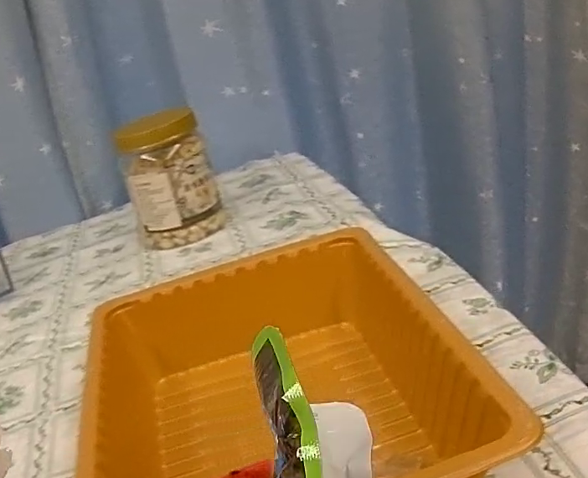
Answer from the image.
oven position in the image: Not in view
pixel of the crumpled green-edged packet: (294,457)
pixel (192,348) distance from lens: 0.46 metres
